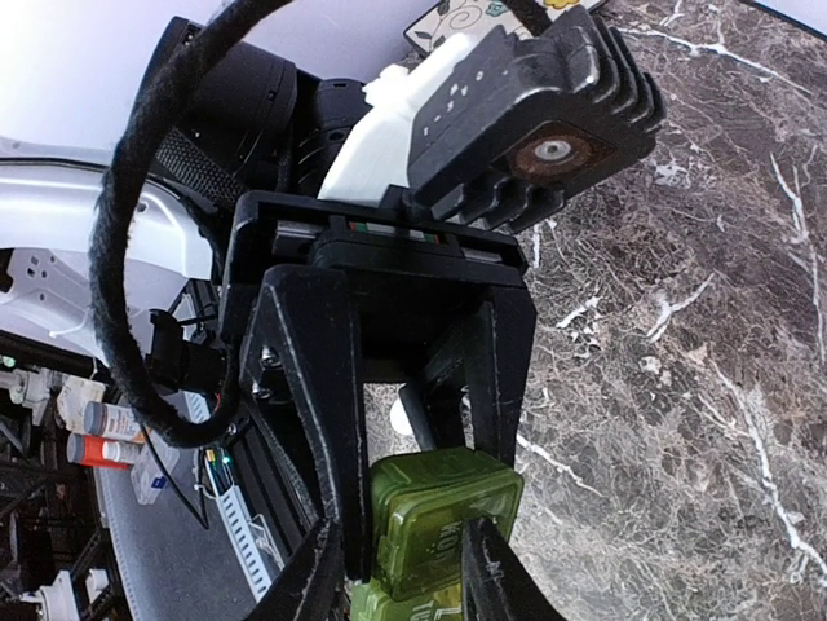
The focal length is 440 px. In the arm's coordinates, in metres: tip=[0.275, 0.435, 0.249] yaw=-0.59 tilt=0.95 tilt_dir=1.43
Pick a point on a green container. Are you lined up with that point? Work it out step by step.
Green container: pixel (446, 511)
Spot straight below the gripper: (402, 536)
Error right in the image ≈ 0.009 m
Error up in the image ≈ 0.006 m
Image right, in the arm's axes = (cos(yaw), sin(yaw)) = (cos(-0.59), sin(-0.59)) = (0.831, -0.556)
Image up, in the arm's axes = (-sin(yaw), cos(yaw)) = (0.556, 0.831)
Move = error right × image right + error up × image up = 0.009 × (0.831, -0.556) + 0.006 × (0.556, 0.831) = (0.011, 0.000) m
New position = tip + move = (0.275, 0.435) + (0.011, 0.000) = (0.286, 0.435) m
Distance to move = √(0.011² + 0.000²) = 0.011 m
Lined up (within 0.02 m)? 0.011 < 0.02, so yes
